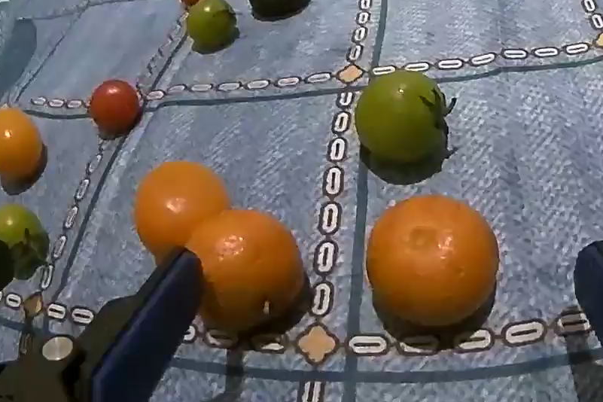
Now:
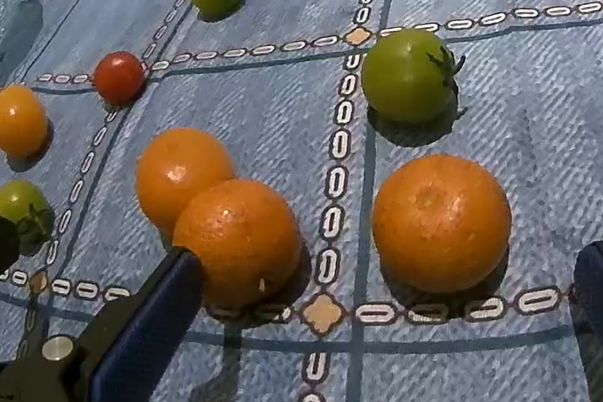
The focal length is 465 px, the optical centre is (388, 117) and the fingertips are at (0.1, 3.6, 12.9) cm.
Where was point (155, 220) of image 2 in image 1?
[152, 250]
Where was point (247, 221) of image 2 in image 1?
[248, 247]
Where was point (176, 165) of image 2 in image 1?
[175, 196]
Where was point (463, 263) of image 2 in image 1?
[453, 298]
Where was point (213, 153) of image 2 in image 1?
[211, 186]
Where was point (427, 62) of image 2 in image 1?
[420, 103]
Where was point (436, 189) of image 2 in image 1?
[428, 228]
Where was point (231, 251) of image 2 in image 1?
[234, 273]
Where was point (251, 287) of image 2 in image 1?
[253, 311]
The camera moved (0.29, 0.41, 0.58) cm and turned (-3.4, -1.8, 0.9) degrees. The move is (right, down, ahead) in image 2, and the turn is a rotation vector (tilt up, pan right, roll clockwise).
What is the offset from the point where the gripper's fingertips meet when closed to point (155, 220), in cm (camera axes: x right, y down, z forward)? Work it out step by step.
Match in image 1: (152, 250)
Lens distortion: too large to triangulate
Depth by eye: about 13.7 cm
Right of the camera: about -7.7 cm
Down from the camera: about 3.4 cm
Offset = (right, down, depth) - fingertips = (-7.7, 3.4, 13.7) - (0.1, 3.6, 12.9) = (-7.8, -0.2, 0.8) cm
Between the fingers? no
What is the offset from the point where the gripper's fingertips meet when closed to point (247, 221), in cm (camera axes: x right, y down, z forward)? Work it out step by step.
Match in image 1: (248, 247)
Lens distortion: too large to triangulate
Depth by eye: about 11.8 cm
Right of the camera: about -3.8 cm
Down from the camera: about 2.8 cm
Offset = (right, down, depth) - fingertips = (-3.8, 2.8, 11.8) - (0.1, 3.6, 12.9) = (-3.9, -0.8, -1.1) cm
Between the fingers? maybe
